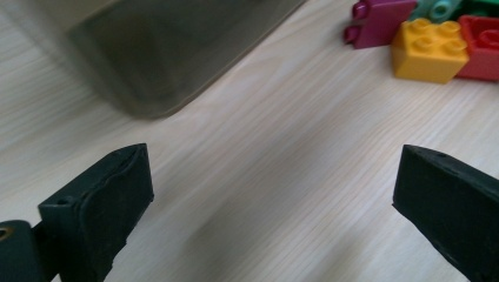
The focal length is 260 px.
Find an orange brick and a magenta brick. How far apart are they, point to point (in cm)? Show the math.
Orange brick: pixel (430, 49), depth ≈ 14.5 cm
Magenta brick: pixel (377, 18), depth ≈ 15.5 cm
Gap across the image ≈ 3.4 cm
Depth gap = 15.5 - 14.5 = 1.0 cm
Distance = √(gap across the image² + depth gap²) = √(3.4² + 1.0²) = 3.5 cm
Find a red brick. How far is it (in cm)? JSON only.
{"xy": [483, 40], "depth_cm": 14.4}
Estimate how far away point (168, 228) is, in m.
0.119
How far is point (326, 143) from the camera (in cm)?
14.0
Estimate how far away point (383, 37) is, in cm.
16.8
